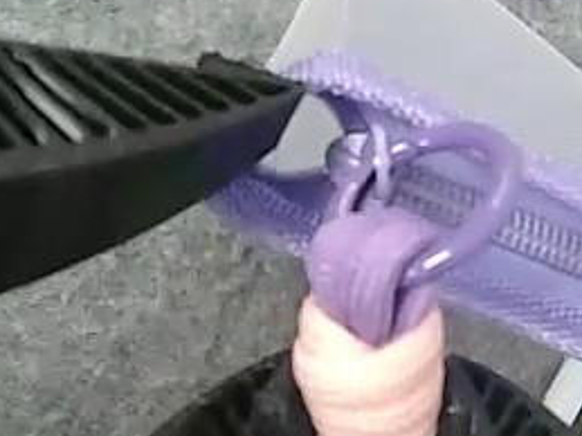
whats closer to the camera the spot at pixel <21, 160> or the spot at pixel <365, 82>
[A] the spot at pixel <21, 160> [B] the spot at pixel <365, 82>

A

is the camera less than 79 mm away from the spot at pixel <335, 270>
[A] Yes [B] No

B

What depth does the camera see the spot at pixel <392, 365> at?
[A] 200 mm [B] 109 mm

B

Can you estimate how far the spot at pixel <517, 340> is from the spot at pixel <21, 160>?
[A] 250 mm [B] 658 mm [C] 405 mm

A

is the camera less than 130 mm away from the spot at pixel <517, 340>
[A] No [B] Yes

A

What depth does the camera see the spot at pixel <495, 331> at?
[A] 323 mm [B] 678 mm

A

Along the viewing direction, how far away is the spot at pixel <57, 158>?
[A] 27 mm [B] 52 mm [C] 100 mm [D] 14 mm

C

